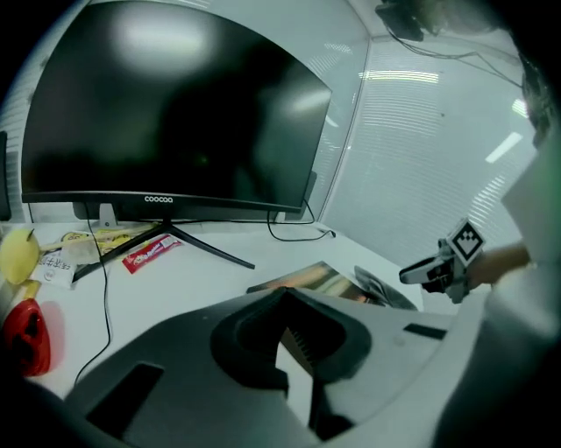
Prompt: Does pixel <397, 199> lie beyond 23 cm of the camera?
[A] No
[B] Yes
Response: [B] Yes

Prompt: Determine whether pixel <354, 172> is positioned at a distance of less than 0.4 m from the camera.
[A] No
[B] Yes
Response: [A] No

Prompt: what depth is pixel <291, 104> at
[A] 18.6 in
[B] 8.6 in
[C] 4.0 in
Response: [B] 8.6 in

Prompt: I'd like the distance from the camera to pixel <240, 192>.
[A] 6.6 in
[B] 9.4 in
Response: [B] 9.4 in

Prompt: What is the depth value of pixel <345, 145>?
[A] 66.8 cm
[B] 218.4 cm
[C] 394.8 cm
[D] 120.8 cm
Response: [A] 66.8 cm

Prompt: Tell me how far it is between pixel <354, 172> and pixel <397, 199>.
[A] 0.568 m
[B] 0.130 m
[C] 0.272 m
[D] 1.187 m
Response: [C] 0.272 m

